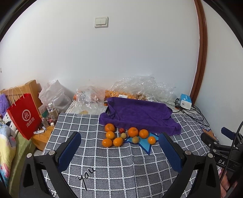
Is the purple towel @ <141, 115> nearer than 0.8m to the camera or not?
Yes

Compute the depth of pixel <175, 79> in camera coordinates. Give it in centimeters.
Around 62.3cm.

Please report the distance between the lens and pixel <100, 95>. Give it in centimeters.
53.2cm.

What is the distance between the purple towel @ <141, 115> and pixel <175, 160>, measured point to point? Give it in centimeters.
About 41.6cm, straight-line.

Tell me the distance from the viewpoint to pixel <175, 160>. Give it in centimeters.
6.1cm.

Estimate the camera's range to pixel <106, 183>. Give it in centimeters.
Close to 20.0cm.

